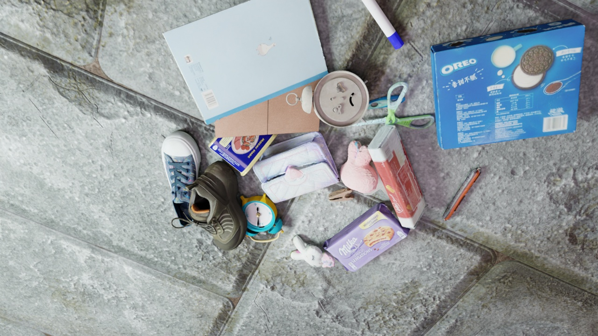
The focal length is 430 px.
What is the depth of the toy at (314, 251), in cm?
104.2
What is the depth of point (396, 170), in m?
0.859
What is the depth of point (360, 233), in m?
0.966
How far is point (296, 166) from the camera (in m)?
0.884
